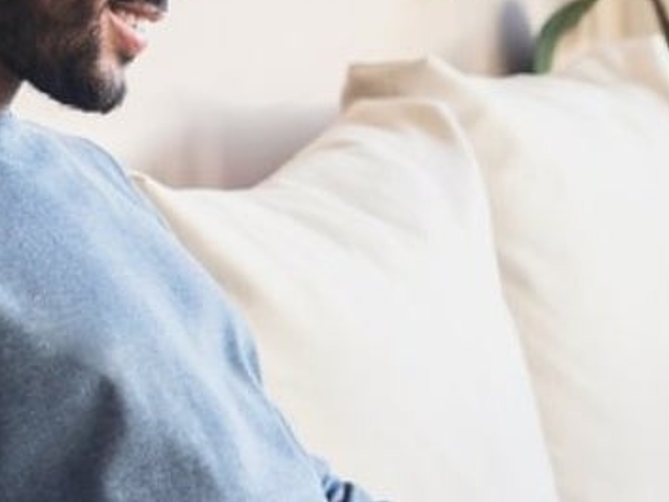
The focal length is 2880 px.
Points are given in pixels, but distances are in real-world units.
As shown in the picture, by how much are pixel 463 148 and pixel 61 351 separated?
2.70 ft

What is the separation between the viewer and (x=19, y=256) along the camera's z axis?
132cm

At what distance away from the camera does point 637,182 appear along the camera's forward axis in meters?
2.34

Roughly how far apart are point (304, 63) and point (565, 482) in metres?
0.41

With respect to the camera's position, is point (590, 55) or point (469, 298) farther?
point (590, 55)

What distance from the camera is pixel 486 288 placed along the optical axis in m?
2.04

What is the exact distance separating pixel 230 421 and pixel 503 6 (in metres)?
1.49

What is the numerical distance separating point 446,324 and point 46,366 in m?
0.67

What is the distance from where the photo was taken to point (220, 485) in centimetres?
139

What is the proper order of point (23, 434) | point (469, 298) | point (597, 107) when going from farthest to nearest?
point (597, 107)
point (469, 298)
point (23, 434)

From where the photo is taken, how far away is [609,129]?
237 cm

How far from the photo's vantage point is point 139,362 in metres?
1.35

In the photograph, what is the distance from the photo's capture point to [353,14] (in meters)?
2.44

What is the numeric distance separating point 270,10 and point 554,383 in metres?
0.37

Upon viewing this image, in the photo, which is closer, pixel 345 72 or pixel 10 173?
pixel 10 173

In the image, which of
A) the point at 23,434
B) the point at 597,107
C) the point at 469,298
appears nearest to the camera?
the point at 23,434

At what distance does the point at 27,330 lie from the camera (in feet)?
4.26

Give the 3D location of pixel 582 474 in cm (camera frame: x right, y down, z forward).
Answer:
(19, 17, 221)

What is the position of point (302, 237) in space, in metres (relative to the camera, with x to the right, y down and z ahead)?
(-0.02, -0.01, 1.88)

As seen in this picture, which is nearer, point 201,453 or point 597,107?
point 201,453

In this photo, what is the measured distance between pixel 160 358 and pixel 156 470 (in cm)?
6

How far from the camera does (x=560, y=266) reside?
7.27ft

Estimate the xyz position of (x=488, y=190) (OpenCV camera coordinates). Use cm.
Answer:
(12, -5, 221)
